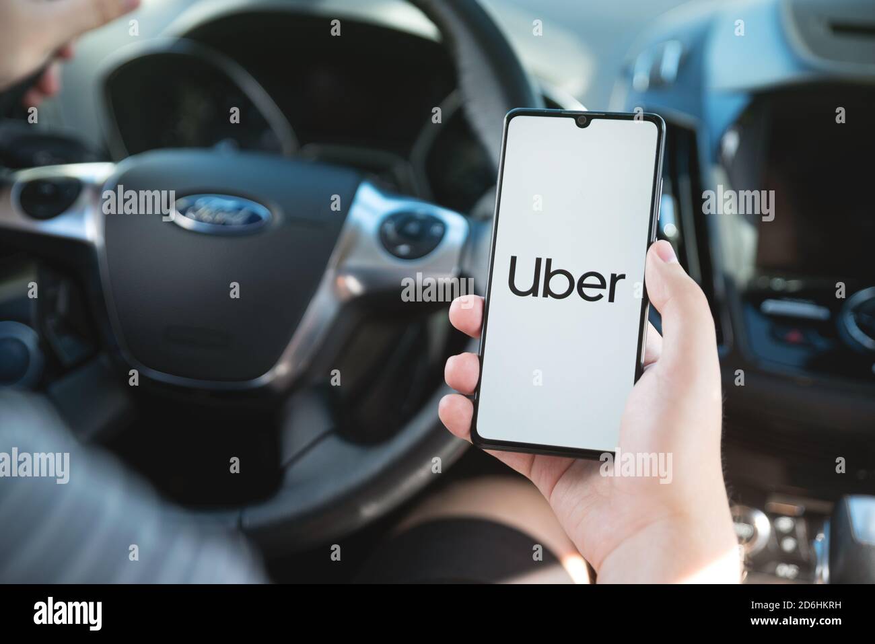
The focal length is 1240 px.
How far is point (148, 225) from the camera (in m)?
0.63
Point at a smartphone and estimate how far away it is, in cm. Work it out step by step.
Pixel: (568, 280)
Edges: (544, 453), (591, 112)
Size in the image = √((591 - 544)² + (453 - 112)²) = 344 px
Actual size ≈ 15.4 cm
Distance from the camera = focal length × actual size / size in the image = 1240 × 15.4 / 344 = 55.5 cm
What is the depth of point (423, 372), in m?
0.65
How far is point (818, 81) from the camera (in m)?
0.71
